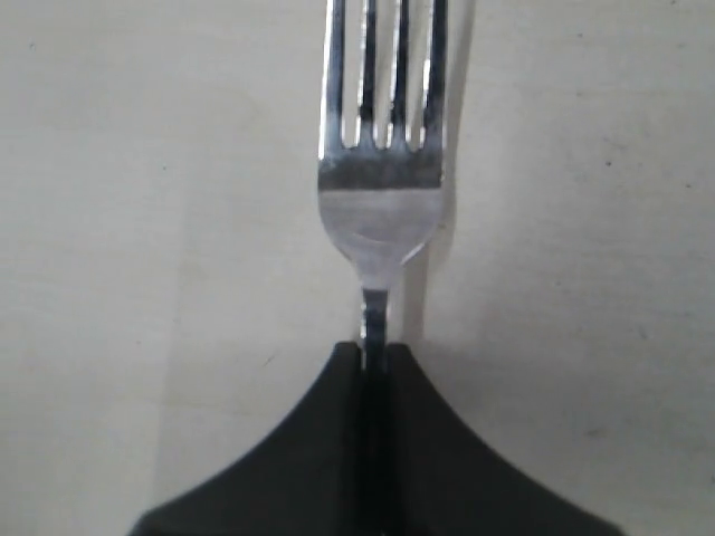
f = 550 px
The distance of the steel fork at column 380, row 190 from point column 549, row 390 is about 0.06 m.
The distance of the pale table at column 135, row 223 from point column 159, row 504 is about 0.07 m.
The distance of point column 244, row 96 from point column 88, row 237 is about 0.06 m.
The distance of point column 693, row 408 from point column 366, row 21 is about 0.11 m.
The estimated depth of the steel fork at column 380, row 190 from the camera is 0.12 m.
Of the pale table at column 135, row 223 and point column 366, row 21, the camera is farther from the pale table at column 135, row 223.
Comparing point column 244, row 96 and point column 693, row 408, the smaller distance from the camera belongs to point column 693, row 408.
